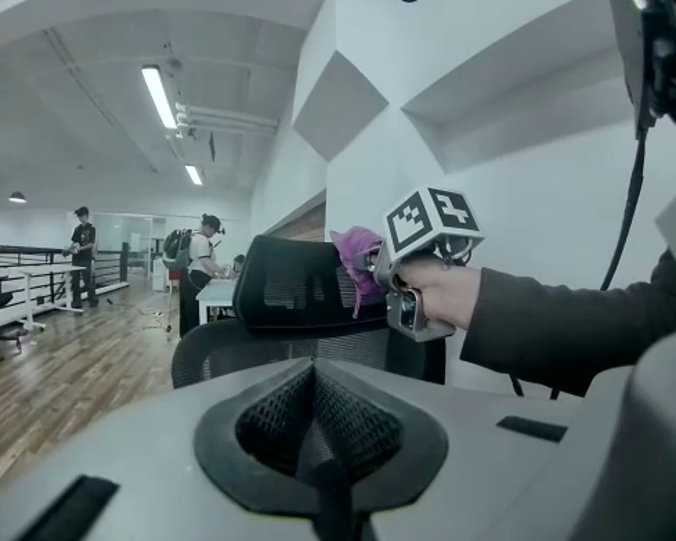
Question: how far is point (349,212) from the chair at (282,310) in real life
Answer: Roughly 464 millimeters

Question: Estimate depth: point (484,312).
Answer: Roughly 187 millimeters

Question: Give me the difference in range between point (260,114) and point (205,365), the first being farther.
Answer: Roughly 2034 millimeters

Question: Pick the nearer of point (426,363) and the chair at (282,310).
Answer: The chair at (282,310)

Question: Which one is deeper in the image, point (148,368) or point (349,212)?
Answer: Point (148,368)

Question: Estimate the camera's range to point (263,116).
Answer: Roughly 2283 millimeters

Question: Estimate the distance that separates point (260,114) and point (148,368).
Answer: Roughly 3354 millimeters

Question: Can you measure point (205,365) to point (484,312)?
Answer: Roughly 360 millimeters

